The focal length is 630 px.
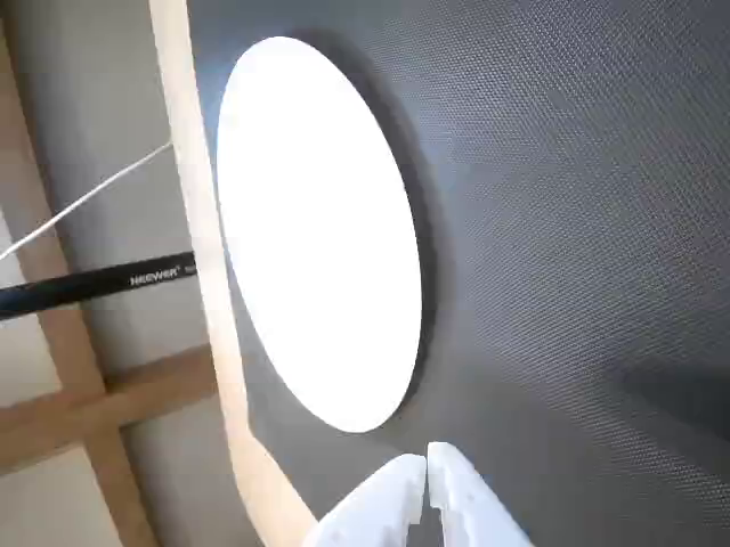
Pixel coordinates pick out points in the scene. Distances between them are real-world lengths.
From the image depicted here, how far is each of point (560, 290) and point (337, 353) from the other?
113mm

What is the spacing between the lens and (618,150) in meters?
0.118

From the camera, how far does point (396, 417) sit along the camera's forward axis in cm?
21.4

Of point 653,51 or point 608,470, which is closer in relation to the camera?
point 653,51

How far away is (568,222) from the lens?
133 mm

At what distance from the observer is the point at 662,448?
12.8 cm

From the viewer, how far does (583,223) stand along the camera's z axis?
0.427 ft

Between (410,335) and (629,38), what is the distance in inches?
4.31

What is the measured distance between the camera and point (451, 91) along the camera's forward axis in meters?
0.149

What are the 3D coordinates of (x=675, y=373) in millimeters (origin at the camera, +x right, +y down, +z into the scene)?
(56, 22, 120)

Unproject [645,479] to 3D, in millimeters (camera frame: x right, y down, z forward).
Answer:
(57, 51, 134)

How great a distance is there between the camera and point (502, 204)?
0.148 m

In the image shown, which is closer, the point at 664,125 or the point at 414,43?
the point at 664,125

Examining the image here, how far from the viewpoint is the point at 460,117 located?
0.490 ft

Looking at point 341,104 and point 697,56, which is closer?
point 697,56

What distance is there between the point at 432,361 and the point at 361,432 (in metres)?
0.067

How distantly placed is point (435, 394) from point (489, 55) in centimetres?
10.5

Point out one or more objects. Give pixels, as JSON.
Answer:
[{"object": "plate", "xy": [319, 228]}]
